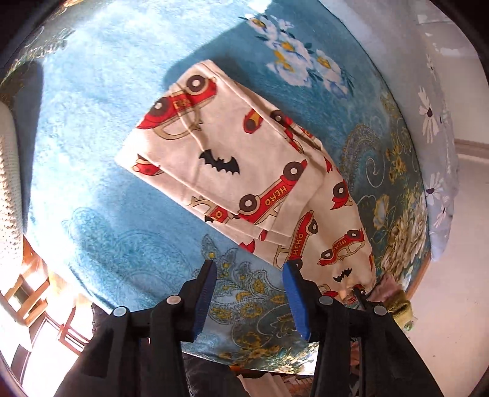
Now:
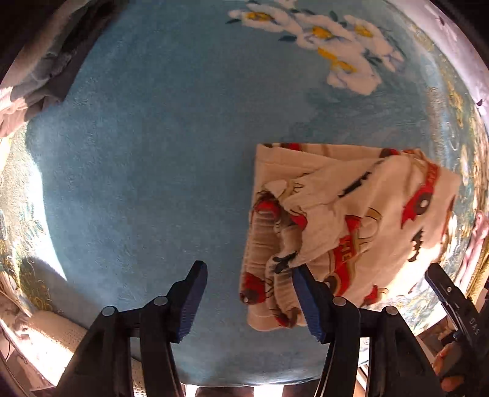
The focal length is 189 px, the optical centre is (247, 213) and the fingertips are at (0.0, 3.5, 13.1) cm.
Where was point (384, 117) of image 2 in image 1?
[296, 101]
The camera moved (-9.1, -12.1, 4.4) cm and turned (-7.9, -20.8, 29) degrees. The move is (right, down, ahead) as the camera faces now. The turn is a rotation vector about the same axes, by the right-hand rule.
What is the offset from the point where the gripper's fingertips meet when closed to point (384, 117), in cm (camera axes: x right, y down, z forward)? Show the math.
Match in image 1: (296, 101)
Lens distortion: large, but it has little effect on this depth
With the camera's turn undone = (296, 101) rotated by (7.9, 20.8, -29) degrees = (299, 14)
Parallax in y = 14 − 117 = -103 px
Pixels from centre = 14 − 213 = -199 px
Depth = (focal length × move down − pixels from centre × move ahead) ÷ parallax = (189 × (-12.1) − (-199) × 4.4) ÷ (-103) = (-2286.9 − (-875.6)) ÷ (-103) = -1411.3 ÷ (-103) = 13.7 cm
Right of the camera ≈ 14.2 cm
Down from the camera ≈ -9.9 cm
From the fingertips = (right, down, depth) − fingertips = (14.2, -9.9, 13.7) − (0.0, 3.5, 13.1) = (14.2, -13.4, 0.6) cm
Would the fingertips close on that exact spot? no
